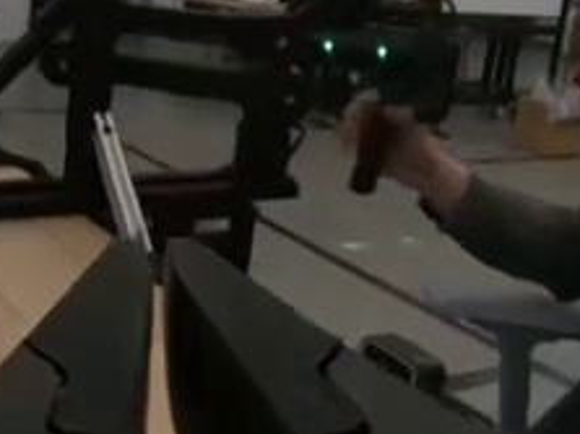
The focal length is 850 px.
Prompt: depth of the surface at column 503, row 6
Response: About 5.15 m

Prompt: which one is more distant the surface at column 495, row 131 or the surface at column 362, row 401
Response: The surface at column 495, row 131

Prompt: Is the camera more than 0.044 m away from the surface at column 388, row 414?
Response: Yes

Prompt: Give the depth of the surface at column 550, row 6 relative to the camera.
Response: About 5.28 m

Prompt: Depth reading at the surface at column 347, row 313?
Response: About 2.80 m

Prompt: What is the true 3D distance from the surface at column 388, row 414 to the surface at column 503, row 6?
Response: About 5.37 m

